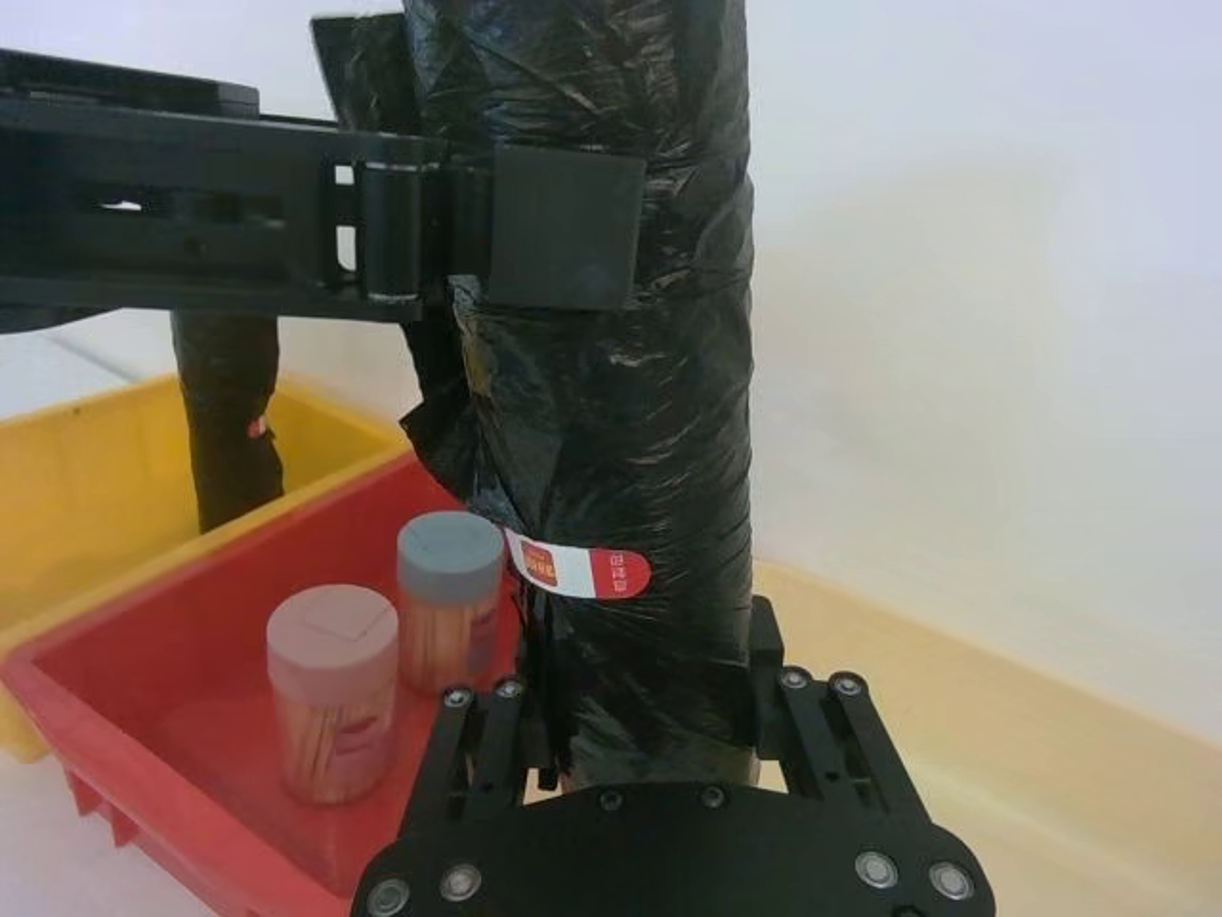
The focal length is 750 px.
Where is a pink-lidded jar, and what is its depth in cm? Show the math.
Pixel: (333, 639)
Edges: (333, 585), (333, 803)
Apparent size = 803 - 585 = 218 px
True size ≈ 8.4 cm
Depth = focal length · true size / apparent size = 750 · 8.4 / 218 = 28.9 cm
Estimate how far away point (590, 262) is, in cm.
9.7
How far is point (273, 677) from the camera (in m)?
0.268
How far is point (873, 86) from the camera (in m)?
0.263
